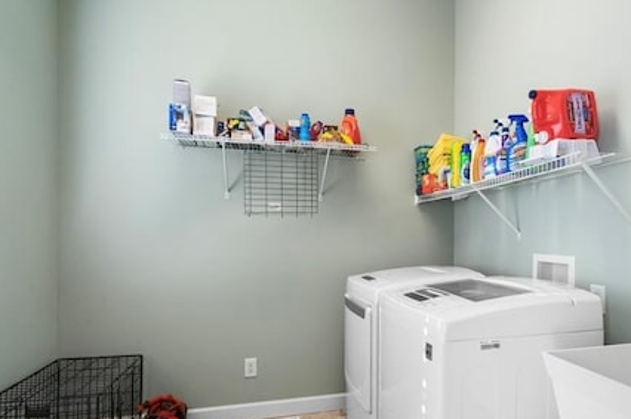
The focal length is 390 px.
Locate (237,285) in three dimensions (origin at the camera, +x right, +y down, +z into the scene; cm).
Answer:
(-44, 45, 238)

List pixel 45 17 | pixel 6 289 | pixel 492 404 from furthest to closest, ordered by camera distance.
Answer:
pixel 45 17, pixel 6 289, pixel 492 404

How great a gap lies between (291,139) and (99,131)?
105 cm

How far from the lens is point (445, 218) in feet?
8.16

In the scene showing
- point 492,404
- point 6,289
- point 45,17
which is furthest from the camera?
point 45,17

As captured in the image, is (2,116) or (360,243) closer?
(2,116)

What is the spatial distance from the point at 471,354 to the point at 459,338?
0.06 metres

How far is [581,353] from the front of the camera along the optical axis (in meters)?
0.89

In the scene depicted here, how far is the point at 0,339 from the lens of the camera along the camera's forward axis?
6.22 feet

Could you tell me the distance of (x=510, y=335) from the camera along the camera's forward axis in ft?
3.44

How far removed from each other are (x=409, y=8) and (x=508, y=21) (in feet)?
2.63

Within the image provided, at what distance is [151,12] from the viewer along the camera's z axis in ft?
8.00

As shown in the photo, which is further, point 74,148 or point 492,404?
point 74,148

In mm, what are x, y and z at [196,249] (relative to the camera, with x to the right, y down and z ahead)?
(-665, 239, 2379)

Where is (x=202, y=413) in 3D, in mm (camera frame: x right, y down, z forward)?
(-629, 1174, 2293)

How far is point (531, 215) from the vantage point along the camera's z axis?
167 cm

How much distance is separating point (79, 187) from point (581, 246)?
2.51 meters

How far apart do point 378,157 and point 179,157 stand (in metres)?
1.16

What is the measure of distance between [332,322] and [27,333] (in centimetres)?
151

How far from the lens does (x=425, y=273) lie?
1894mm

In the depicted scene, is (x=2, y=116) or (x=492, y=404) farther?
(x=2, y=116)

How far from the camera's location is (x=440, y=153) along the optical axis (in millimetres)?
2085

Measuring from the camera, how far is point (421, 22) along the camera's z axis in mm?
2535
